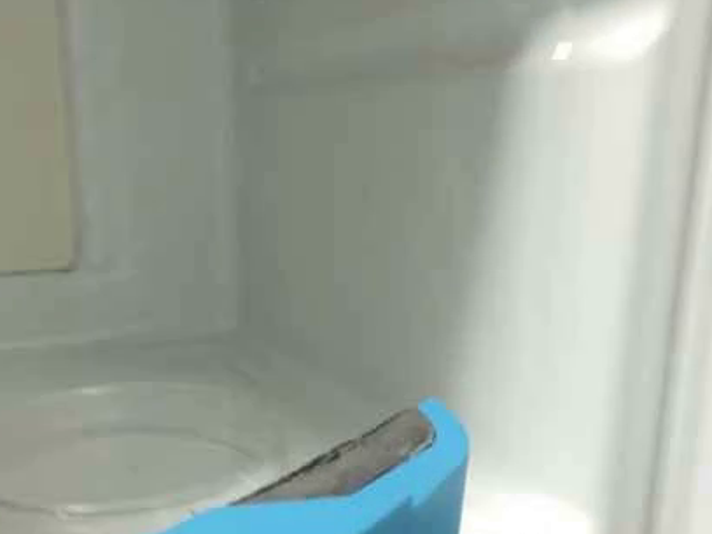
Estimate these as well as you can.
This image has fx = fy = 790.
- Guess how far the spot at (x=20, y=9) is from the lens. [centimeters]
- 34.8 centimeters or so.
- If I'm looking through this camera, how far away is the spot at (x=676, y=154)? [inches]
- Its depth is about 7.1 inches.
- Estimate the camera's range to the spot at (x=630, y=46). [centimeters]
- About 18.2 centimeters from the camera.
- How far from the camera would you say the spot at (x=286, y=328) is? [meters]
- Looks like 0.357 meters.
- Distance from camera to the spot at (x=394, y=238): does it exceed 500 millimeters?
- No.
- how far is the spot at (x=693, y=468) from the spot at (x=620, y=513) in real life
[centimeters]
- 2.0 centimeters or so.
